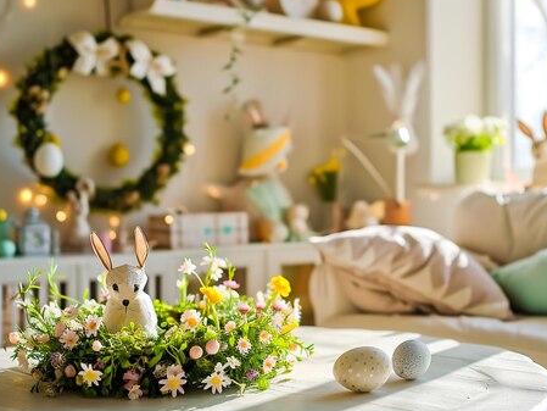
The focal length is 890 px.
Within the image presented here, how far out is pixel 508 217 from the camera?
2997mm

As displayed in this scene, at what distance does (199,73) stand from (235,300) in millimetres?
2122

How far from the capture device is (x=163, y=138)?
3344 mm

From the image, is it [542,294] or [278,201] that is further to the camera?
[278,201]

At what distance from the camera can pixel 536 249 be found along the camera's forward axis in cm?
288

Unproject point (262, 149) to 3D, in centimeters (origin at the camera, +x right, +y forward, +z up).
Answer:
(-4, 358, 23)

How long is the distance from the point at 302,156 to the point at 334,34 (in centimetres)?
57

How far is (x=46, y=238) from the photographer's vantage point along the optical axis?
3.01 metres

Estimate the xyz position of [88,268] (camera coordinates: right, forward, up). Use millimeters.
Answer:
(-613, 2977, -210)

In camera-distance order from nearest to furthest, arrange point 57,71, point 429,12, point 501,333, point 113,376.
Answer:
point 113,376, point 501,333, point 57,71, point 429,12

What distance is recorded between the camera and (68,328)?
1510 mm

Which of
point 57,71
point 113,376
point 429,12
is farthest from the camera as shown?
point 429,12

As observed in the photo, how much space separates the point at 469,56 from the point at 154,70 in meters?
1.40

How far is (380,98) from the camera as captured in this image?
12.8 ft

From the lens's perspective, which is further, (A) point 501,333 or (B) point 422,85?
(B) point 422,85

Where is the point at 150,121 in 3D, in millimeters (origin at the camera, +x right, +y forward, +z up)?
(-473, 3443, 323)

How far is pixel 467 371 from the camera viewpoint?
1.58 meters

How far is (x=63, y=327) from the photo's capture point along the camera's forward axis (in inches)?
59.4

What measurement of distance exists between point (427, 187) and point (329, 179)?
1.49 feet

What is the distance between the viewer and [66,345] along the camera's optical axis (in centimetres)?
148

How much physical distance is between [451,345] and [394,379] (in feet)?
1.10

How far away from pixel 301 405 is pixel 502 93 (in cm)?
271

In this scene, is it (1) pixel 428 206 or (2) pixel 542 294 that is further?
(1) pixel 428 206
